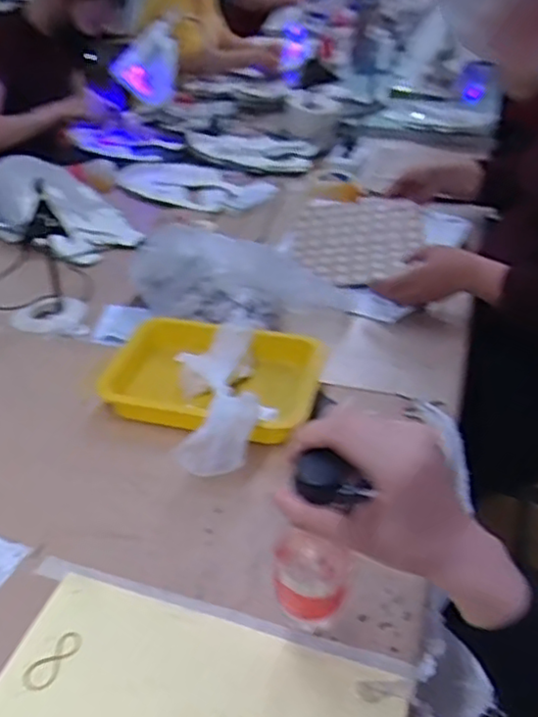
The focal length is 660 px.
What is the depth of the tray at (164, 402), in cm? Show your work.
Endpoints: (107, 363), (316, 395)
Real span ≈ 26.5 cm
Span in pixels = √((316 - 107)² + (395 - 363)²) = 211 px
Depth = focal length × real span / span in pixels = 660 × 26.5 / 211 = 82.9 cm
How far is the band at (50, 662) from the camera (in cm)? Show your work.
Endpoints: (80, 634), (26, 689)
Real span ≈ 6.5 cm
Span in pixels = √((80 - 26)² + (689 - 634)²) = 77 px
Depth = focal length × real span / span in pixels = 660 × 6.5 / 77 = 55.7 cm
